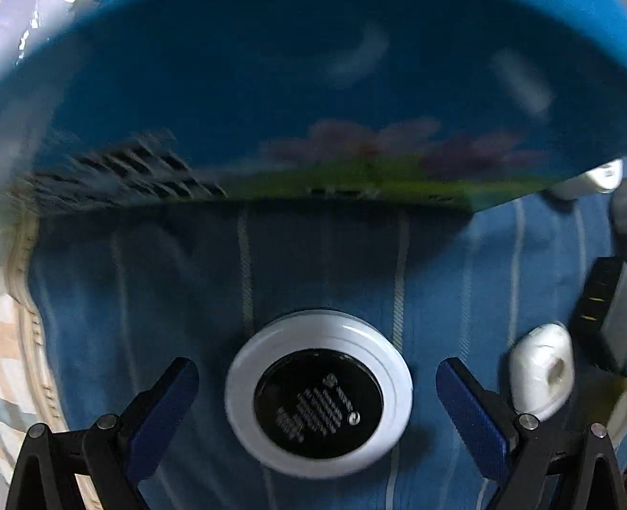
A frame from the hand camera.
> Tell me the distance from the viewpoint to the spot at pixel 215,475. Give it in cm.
12.0
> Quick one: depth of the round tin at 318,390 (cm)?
9.9
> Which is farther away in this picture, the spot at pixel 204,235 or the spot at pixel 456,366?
spot at pixel 204,235
